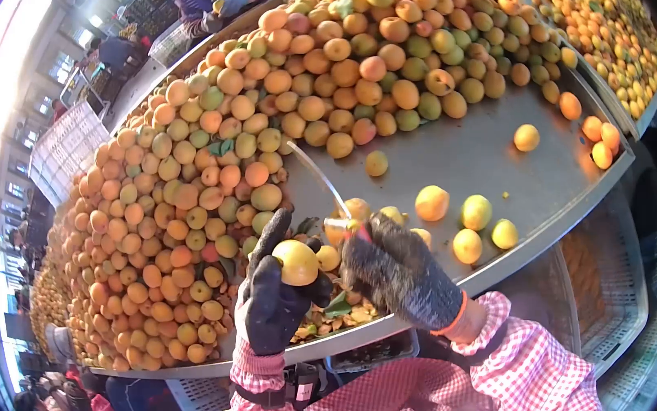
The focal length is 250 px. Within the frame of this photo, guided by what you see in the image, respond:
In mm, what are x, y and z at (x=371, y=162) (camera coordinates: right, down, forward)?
(69, -70, 398)

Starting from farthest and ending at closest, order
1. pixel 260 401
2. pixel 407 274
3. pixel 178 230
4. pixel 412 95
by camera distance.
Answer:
pixel 178 230 → pixel 412 95 → pixel 260 401 → pixel 407 274

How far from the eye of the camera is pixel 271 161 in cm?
46.1

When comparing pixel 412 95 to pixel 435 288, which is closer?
pixel 435 288

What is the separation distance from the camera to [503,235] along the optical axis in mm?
293

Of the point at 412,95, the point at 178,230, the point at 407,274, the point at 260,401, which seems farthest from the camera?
the point at 178,230

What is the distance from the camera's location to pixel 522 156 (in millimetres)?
343

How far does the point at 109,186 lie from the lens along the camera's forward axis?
367 millimetres

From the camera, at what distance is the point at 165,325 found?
0.406m

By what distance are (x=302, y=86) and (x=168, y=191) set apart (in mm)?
337

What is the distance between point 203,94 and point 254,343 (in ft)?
1.445

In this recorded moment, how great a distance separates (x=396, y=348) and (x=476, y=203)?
48.3 cm

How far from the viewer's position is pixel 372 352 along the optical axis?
59.9cm

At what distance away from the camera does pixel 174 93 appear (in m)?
0.371

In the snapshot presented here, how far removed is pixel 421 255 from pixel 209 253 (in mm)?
401

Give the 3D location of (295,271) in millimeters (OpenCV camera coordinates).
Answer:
(-31, 61, 228)

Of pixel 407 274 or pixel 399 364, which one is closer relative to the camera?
pixel 407 274

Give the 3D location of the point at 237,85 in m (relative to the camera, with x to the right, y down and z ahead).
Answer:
(-0.176, -0.232, 0.422)

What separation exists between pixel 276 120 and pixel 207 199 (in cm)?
20.0

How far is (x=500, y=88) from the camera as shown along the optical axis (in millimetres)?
349

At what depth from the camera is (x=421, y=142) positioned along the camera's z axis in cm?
41.6

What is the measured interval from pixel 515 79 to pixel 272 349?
610 millimetres
